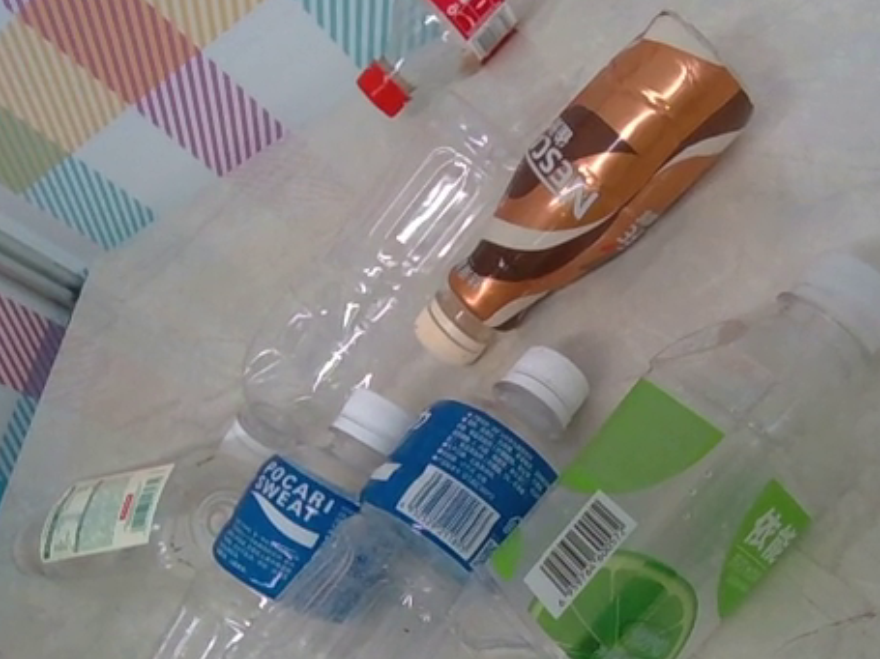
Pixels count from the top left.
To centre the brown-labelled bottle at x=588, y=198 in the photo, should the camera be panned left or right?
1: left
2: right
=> 2
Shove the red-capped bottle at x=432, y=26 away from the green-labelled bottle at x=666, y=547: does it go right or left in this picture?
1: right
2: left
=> 2
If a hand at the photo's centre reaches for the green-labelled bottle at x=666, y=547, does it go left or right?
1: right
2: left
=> 1
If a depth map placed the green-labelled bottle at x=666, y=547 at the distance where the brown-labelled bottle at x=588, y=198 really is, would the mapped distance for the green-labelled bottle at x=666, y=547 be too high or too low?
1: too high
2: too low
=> 1
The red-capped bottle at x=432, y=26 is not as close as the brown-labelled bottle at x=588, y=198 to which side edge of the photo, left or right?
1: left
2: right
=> 2
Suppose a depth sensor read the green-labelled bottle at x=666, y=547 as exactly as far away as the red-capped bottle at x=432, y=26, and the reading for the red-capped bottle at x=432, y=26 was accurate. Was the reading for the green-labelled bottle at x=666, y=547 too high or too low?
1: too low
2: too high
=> 2
